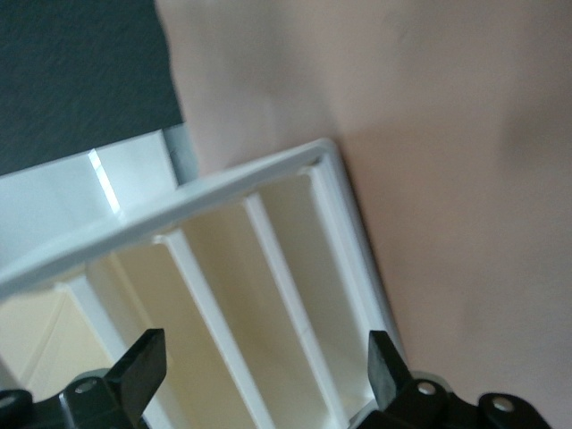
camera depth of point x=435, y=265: 264 millimeters
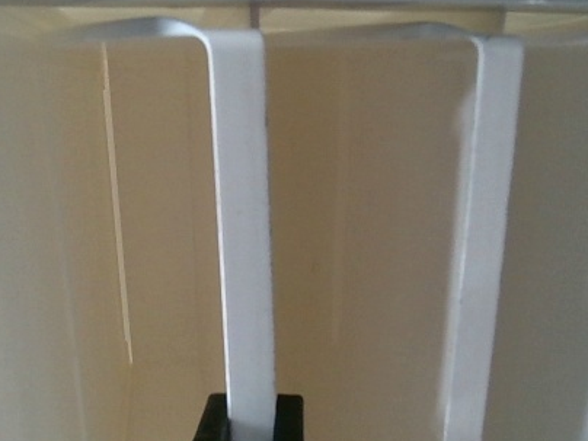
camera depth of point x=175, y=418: 383 millimeters
